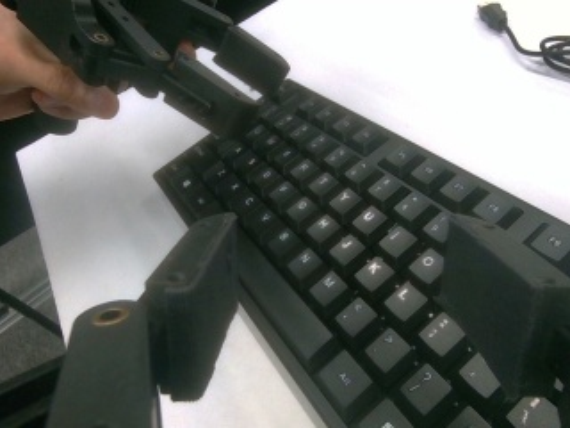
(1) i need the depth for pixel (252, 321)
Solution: It's 198 millimeters away.
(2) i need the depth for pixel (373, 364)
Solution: It's 147 millimeters away.
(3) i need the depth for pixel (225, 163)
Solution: It's 263 millimeters away.
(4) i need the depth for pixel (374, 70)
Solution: It's 307 millimeters away.
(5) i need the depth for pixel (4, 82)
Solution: It's 206 millimeters away.
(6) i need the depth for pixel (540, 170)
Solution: It's 201 millimeters away.
